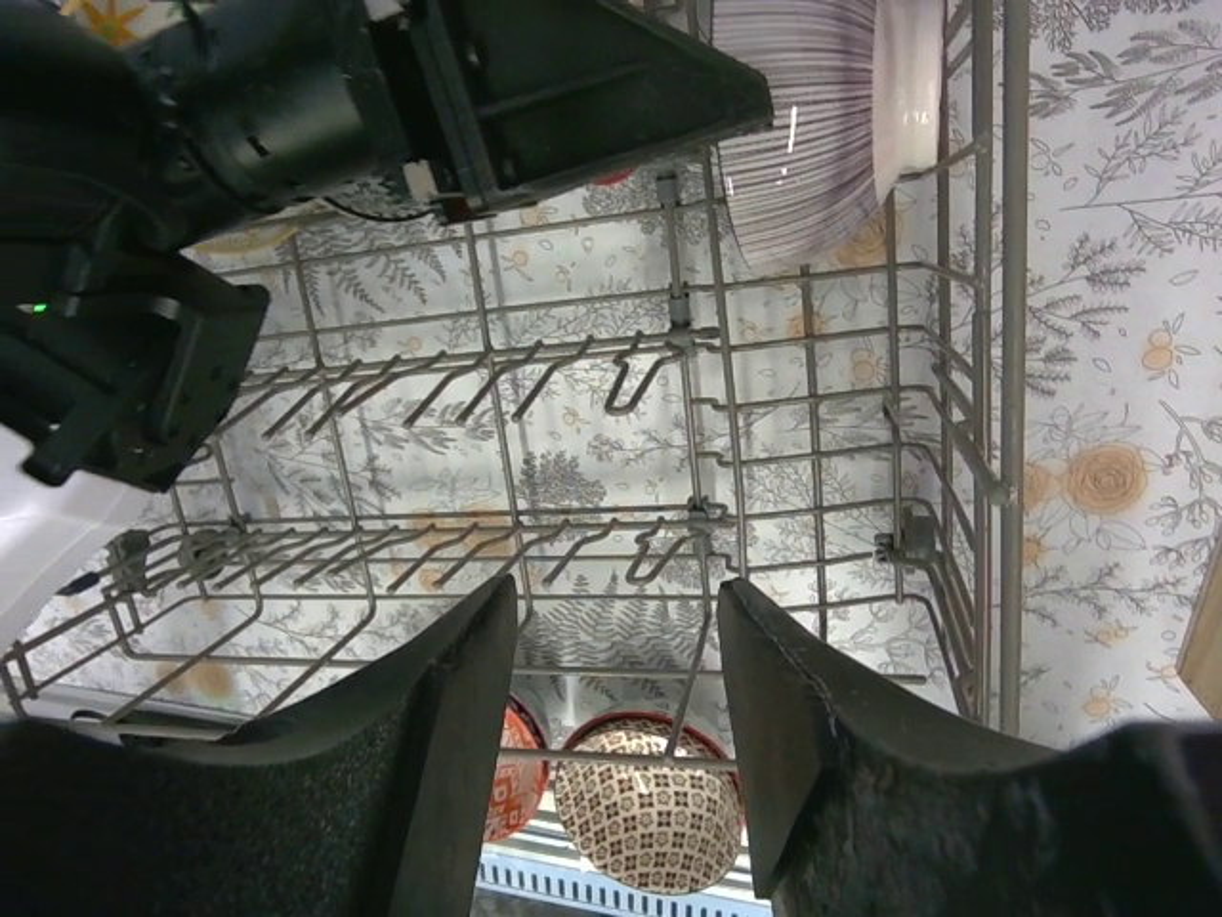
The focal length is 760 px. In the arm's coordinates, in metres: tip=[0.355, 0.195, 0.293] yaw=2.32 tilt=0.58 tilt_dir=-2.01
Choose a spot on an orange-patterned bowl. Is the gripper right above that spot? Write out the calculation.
Orange-patterned bowl: at (520, 784)
Spot straight below the gripper: (752, 333)
Error right in the picture ≈ -0.132 m
Error up in the picture ≈ -0.291 m
Picture right, in the arm's axes = (cos(yaw), sin(yaw)) = (cos(2.32), sin(2.32)) = (-0.681, 0.732)
Picture up, in the arm's axes = (-sin(yaw), cos(yaw)) = (-0.732, -0.681)
Move = error right × picture right + error up × picture up = -0.132 × (-0.681, 0.732) + (-0.291) × (-0.732, -0.681) = (0.303, 0.102) m
Goal = tip + move = (0.355, 0.195) + (0.303, 0.102) = (0.658, 0.297) m
Distance to move = √(0.303² + 0.102²) = 0.320 m
Lined up (within 0.02 m)? 0.320 ≥ 0.02, so no
